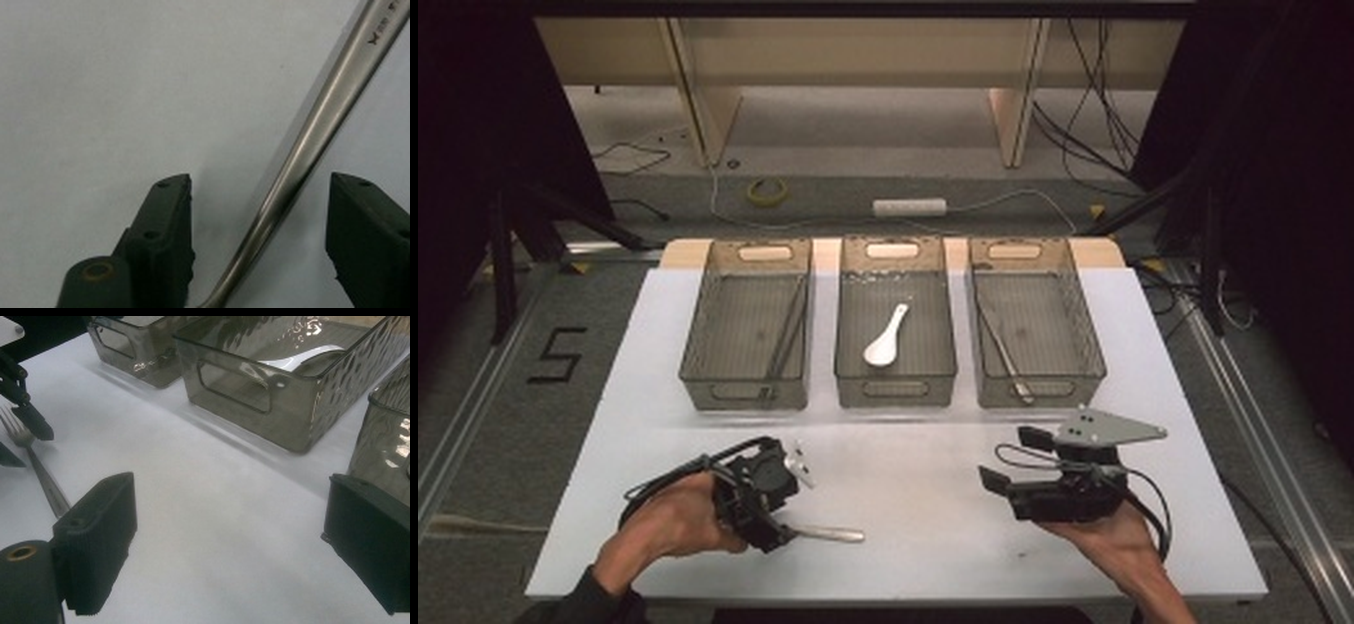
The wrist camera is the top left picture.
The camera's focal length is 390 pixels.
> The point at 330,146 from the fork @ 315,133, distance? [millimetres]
About 6 mm, straight-line.
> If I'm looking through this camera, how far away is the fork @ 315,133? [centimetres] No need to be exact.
Looks like 11 cm.
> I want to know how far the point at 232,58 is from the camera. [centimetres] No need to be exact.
It's 12 cm away.
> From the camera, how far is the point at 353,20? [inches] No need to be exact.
Roughly 4 in.
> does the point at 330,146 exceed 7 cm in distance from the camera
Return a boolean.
True
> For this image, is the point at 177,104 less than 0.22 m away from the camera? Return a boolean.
True
